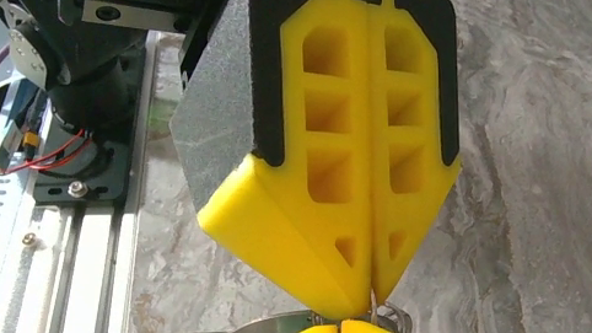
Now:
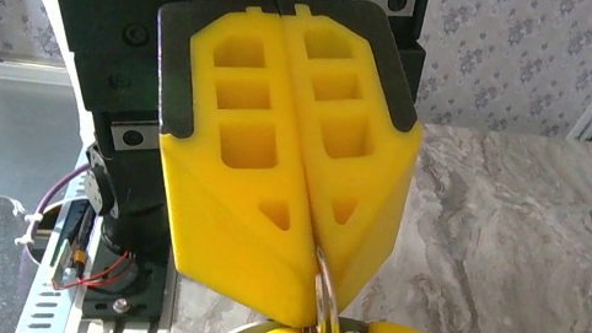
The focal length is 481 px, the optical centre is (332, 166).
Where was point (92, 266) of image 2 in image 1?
[44, 148]
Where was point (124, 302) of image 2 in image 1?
[80, 185]
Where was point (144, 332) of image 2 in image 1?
[107, 217]
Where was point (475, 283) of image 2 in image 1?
[499, 149]
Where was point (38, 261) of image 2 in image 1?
out of view
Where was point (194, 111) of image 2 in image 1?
moved
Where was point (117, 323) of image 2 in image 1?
[76, 210]
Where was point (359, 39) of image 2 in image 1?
moved
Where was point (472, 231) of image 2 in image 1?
[496, 91]
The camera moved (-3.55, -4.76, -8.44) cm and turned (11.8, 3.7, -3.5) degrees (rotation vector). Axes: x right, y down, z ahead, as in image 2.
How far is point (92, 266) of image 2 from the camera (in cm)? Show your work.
Match in image 1: (44, 148)
Lens distortion: small
Without the rotation = (44, 148) rotated by (-11.8, -3.7, 3.5) degrees = (-5, 230)
Parallax in x = -5 - 92 = -97 px
Pixels from centre = -5 - 332 = -337 px
Depth = (focal length * move right - pixels from centre * move ahead) / parallax = (481 * (-3.55) - (-337) * (-8.44)) / (-97) = (-1707.55 - 2844.28) / (-97) = -4551.83 / (-97) = 46.9 cm
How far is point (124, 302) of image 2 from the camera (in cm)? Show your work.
Match in image 1: (80, 185)
Lens distortion: small
Without the rotation = (80, 185) rotated by (-11.8, -3.7, 3.5) degrees = (27, 271)
Parallax in x = 27 - 124 = -97 px
Pixels from centre = 27 - 332 = -305 px
Depth = (focal length * move right - pixels from centre * move ahead) / parallax = (481 * (-3.55) - (-305) * (-8.44)) / (-97) = (-1707.55 - 2574.2) / (-97) = -4281.75 / (-97) = 44.1 cm
